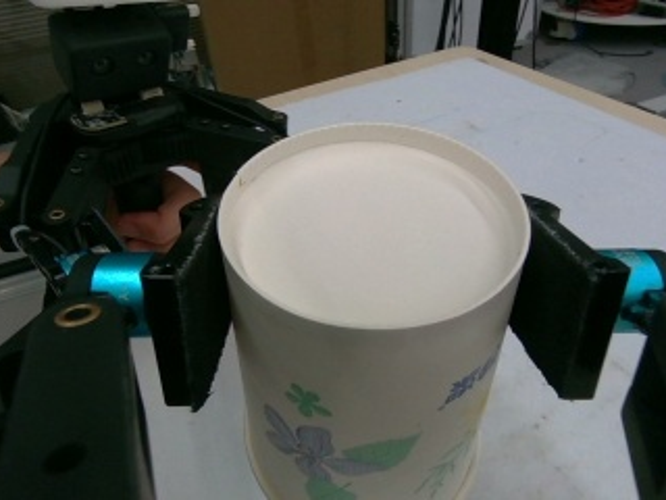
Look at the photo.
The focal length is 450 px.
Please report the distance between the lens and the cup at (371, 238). I'd say 0.084 m.
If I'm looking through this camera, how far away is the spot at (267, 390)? About 0.090 m.
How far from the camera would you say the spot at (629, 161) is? Estimated at 0.389 m.
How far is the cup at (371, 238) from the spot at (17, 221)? About 0.141 m.
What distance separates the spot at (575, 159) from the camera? Maybe 0.399 m.
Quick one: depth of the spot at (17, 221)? Somewhere near 0.159 m.
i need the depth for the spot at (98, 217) Close to 0.156 m.
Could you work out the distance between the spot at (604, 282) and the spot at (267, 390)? I'd say 0.063 m.
